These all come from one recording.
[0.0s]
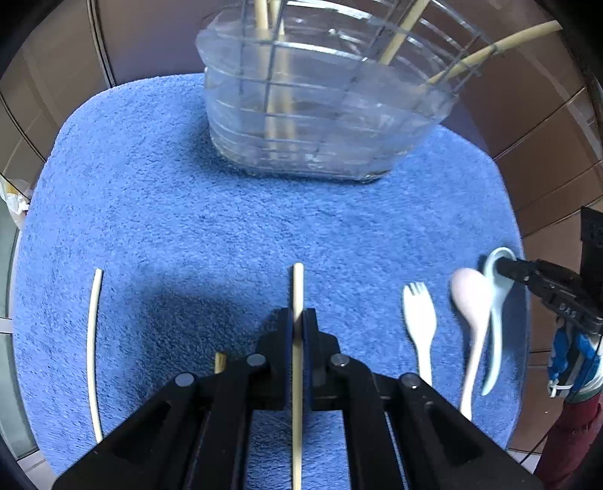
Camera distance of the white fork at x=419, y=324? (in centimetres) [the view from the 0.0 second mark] Roughly 13.9 centimetres.
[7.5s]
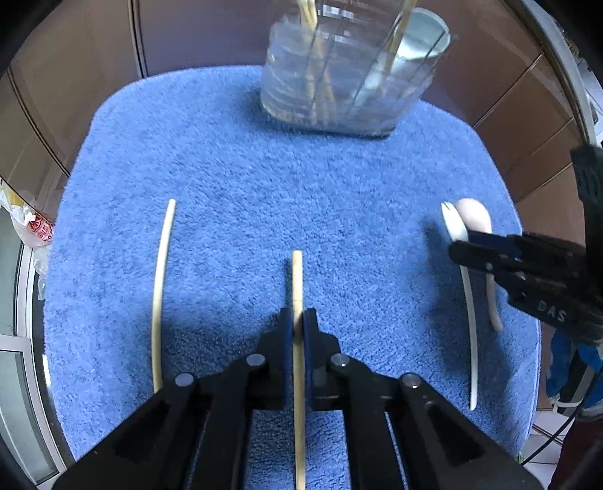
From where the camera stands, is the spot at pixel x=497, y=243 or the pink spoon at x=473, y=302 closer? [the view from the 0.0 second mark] The pink spoon at x=473, y=302 sits closer.
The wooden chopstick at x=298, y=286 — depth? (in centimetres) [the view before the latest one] Around 12.8 centimetres.
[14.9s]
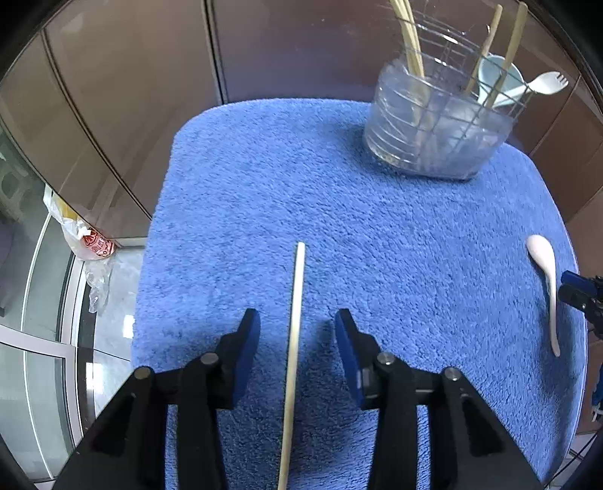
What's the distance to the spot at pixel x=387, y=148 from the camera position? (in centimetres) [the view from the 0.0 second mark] Around 12.2 centimetres.
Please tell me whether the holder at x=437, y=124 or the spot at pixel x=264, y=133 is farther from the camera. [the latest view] I think the spot at pixel x=264, y=133.
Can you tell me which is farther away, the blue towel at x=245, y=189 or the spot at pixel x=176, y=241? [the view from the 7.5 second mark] The blue towel at x=245, y=189 is the more distant one.
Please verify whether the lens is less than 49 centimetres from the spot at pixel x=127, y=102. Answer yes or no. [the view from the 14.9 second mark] yes
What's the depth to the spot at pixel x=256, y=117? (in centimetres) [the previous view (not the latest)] Roughly 17.9 centimetres.
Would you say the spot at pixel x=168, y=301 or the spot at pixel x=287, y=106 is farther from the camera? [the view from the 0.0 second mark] The spot at pixel x=168, y=301 is further away.
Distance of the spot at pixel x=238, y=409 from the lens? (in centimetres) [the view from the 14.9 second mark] It's about 11.4 centimetres away.
